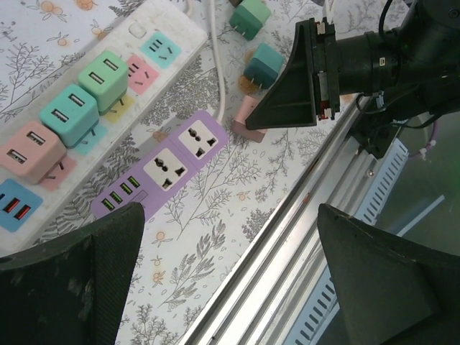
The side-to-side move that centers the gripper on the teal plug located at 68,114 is 12.7 cm left.
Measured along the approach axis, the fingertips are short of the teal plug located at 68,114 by 9.3 cm.
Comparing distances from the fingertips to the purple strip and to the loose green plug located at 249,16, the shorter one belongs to the purple strip.
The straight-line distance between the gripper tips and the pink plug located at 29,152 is 16.0 cm.
